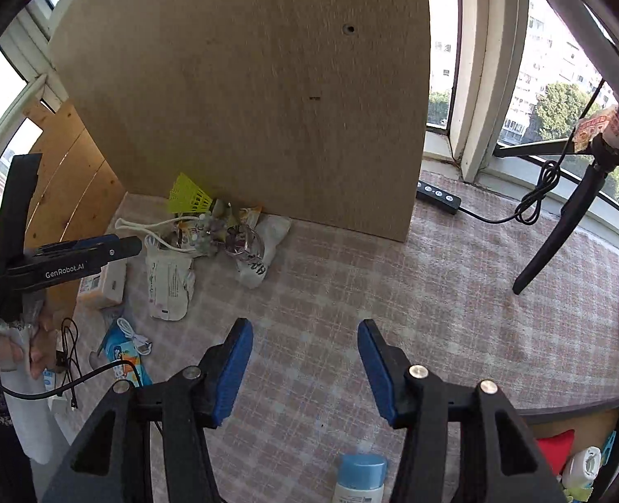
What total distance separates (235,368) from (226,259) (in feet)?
0.71

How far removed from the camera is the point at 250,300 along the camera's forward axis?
259 mm

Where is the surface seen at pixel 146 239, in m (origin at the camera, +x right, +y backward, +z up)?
(-0.240, -0.318, 0.020)

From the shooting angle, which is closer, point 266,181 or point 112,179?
point 266,181

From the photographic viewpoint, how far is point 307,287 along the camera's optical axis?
25.0 centimetres

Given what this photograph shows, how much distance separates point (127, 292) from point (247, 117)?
12.20 inches

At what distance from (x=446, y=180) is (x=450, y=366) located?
0.21 metres

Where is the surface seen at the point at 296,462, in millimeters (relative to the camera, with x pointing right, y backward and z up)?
(-11, -177, -198)

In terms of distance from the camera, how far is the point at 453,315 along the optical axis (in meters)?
0.20

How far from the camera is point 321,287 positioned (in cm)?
24.7

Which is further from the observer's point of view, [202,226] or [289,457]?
[202,226]

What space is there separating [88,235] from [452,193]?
633 mm

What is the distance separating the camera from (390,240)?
248 mm

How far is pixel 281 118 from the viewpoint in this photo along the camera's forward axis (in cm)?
18.0

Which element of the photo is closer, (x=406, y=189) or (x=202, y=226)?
(x=406, y=189)

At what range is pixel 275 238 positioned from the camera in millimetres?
273

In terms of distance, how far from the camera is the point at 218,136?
0.21 meters

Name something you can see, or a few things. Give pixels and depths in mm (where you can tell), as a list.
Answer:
- blue cap [362,471]: 147 mm
- tripod [557,227]
